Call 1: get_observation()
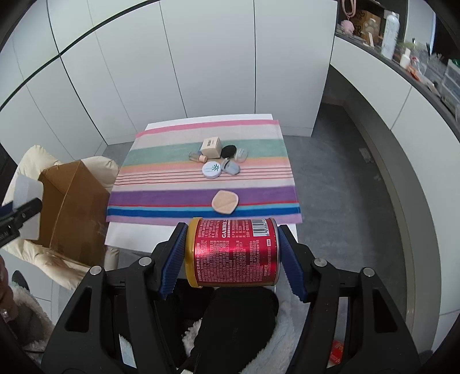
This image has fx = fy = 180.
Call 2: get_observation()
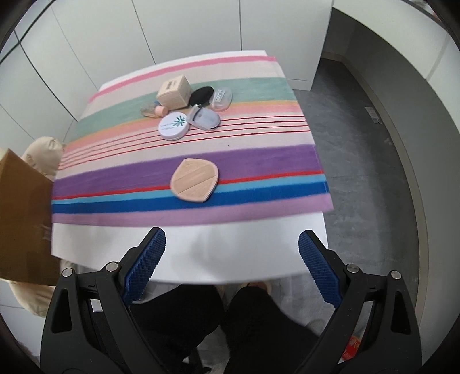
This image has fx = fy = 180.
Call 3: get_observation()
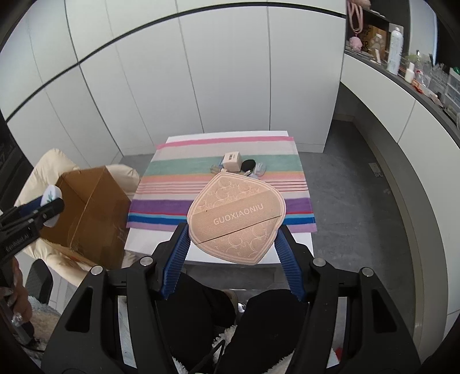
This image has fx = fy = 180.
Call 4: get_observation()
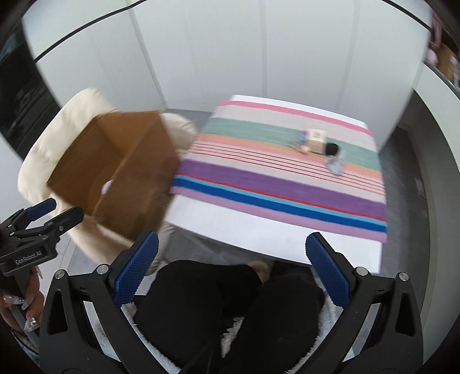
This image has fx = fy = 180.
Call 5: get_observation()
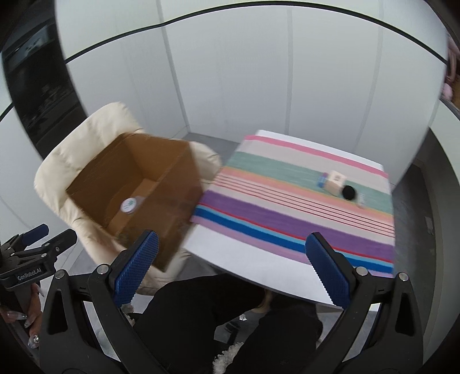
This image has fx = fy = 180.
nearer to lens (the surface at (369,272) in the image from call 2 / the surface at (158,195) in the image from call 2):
the surface at (158,195) in the image from call 2
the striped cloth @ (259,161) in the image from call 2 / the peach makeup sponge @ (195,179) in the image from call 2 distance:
10 cm
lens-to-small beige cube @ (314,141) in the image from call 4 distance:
43 cm
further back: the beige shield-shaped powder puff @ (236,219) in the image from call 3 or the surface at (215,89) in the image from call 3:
the surface at (215,89) in the image from call 3
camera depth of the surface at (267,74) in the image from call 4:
88 cm
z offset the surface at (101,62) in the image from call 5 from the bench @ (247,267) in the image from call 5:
26 cm
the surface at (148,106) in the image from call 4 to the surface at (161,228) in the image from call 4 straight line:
119 cm
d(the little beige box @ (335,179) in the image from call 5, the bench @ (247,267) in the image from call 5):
33 cm
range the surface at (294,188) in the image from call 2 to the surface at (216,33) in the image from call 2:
81 cm
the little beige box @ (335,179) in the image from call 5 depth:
44 cm
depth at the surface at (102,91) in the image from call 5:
73 cm
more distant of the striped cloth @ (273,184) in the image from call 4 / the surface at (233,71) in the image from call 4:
the surface at (233,71) in the image from call 4
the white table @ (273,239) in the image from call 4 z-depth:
35 cm
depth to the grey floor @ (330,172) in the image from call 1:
103 cm
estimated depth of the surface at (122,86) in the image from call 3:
94 cm
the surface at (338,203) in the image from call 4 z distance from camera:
37 cm
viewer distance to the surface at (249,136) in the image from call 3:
71 cm
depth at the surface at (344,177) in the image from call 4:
41 cm
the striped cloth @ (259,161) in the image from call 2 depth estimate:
26 cm
